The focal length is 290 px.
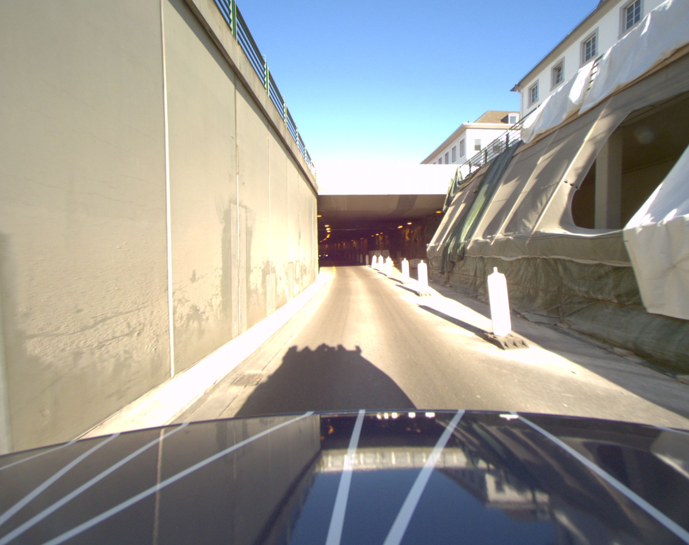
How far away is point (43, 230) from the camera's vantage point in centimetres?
233

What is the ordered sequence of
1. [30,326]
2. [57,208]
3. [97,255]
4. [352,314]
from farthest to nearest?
[352,314]
[97,255]
[57,208]
[30,326]

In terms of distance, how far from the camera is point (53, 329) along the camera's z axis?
242cm

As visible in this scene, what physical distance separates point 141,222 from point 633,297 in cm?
651

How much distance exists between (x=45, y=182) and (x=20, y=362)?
130 centimetres

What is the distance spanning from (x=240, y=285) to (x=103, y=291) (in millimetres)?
2988

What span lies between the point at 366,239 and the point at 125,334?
6323 centimetres

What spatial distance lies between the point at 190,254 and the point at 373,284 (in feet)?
39.7

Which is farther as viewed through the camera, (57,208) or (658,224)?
(658,224)

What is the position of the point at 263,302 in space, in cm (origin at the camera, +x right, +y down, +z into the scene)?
(-190, 72, 718)

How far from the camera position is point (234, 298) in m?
5.59

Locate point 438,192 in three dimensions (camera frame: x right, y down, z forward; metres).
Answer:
(5.65, -4.75, 17.04)

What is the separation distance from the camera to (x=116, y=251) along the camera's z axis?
2.98 metres

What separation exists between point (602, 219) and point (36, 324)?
10.6 meters

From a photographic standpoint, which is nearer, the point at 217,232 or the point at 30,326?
the point at 30,326

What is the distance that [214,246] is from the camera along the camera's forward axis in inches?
189

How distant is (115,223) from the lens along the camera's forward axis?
9.71 feet

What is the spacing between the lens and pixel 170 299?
12.4ft

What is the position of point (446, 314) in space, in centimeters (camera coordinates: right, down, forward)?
(287, 116, 809)

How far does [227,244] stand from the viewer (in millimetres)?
5184

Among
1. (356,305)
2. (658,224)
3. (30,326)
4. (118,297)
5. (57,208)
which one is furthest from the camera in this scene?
(356,305)

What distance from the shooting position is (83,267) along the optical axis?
265 cm

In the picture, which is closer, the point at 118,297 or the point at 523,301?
the point at 118,297
